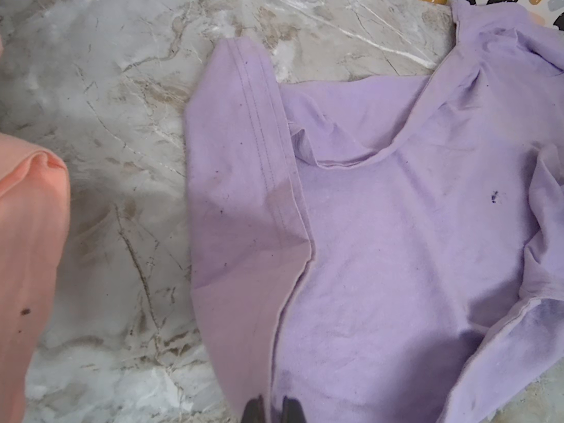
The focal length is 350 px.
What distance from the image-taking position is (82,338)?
216 millimetres

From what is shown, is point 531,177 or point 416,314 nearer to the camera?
point 416,314

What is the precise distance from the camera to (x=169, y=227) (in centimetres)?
25.9

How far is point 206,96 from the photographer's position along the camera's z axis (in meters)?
0.304

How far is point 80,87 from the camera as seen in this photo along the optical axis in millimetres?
284

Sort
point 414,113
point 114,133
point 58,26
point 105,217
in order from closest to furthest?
point 105,217 < point 114,133 < point 58,26 < point 414,113

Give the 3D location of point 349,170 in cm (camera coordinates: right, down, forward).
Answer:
(6.3, -3.5, 32.7)

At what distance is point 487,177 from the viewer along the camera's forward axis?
14.52 inches

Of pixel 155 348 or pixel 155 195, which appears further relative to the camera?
pixel 155 195

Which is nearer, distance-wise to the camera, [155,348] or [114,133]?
[155,348]

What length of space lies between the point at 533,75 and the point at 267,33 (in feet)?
1.192

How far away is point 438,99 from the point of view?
1.276ft

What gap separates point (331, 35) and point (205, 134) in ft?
0.665

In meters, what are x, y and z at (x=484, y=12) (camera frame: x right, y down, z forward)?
(0.275, -0.252, 0.484)

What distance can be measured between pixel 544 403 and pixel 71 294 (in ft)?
1.249

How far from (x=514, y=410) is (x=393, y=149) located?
0.761 feet

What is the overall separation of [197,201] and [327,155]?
12.8 cm

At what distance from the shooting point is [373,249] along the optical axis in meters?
0.300

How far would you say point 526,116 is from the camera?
0.429m

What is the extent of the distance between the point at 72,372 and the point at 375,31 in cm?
43.3

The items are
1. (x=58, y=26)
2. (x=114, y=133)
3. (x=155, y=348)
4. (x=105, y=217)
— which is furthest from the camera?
(x=58, y=26)

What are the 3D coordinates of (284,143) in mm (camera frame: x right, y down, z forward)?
(1, -50, 280)

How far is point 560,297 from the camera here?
12.13 inches
